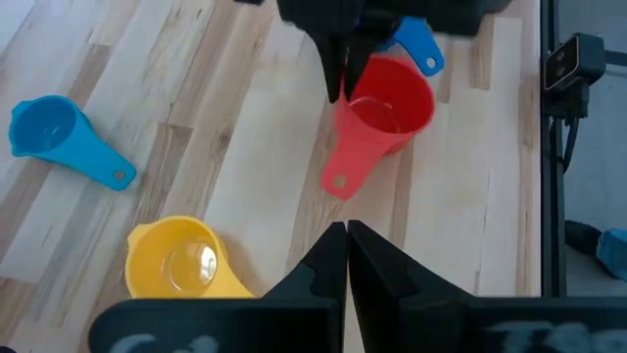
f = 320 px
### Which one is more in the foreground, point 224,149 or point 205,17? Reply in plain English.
Of point 224,149 and point 205,17, the shallower in depth is point 224,149.

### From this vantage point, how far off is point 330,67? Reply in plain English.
From where the picture was taken, point 330,67 is about 25.4 cm away.

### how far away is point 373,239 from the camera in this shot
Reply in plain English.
Point 373,239 sits 8.7 cm from the camera.

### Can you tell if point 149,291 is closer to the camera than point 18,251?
yes

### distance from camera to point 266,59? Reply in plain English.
In this image, the depth of point 266,59 is roughly 37.1 cm.

